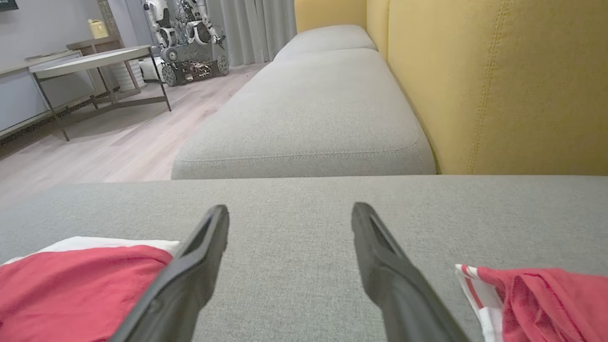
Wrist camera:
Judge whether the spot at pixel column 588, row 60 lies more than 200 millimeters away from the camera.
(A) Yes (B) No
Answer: A
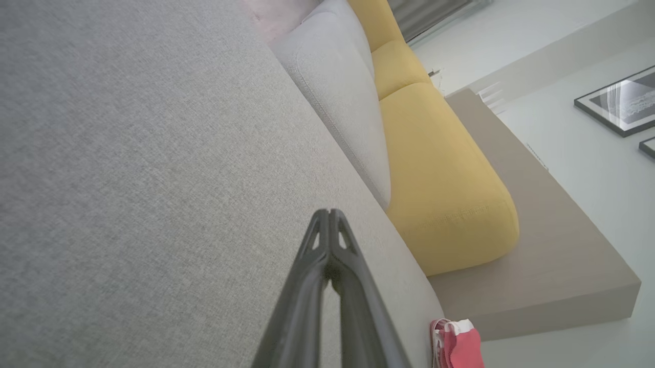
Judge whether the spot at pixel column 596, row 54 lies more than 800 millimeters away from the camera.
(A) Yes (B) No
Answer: A
